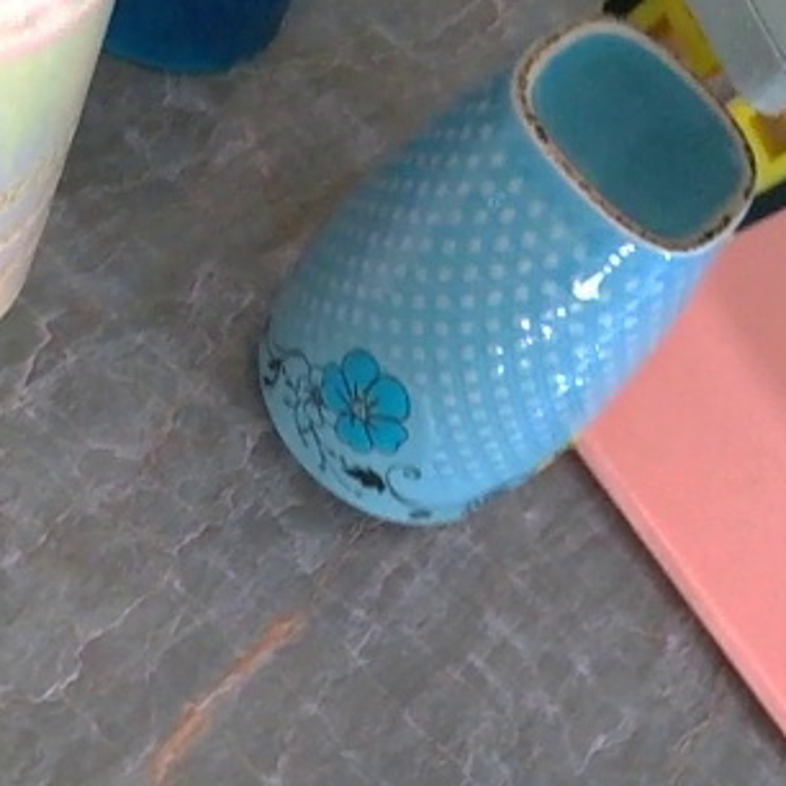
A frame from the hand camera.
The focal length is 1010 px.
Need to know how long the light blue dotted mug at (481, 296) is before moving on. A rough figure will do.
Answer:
5 in
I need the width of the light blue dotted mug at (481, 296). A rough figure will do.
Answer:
3 in
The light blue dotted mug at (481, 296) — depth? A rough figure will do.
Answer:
8 in
